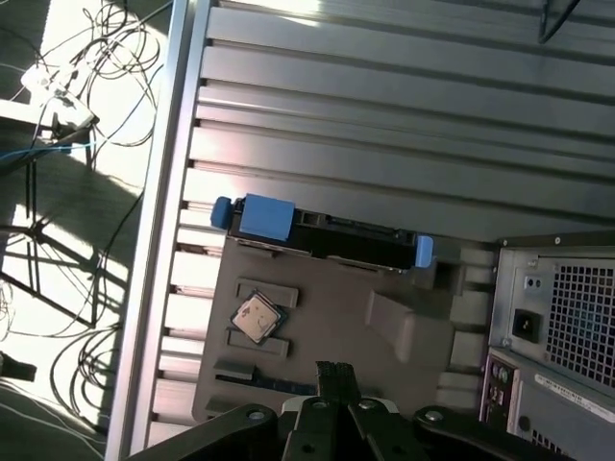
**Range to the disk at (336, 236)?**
20.3 centimeters

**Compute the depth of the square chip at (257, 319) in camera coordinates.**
33.5 centimeters

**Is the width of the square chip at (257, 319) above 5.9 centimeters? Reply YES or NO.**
NO

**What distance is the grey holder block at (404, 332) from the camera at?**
21.6 centimeters

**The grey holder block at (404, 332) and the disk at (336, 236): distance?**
6.9 centimeters

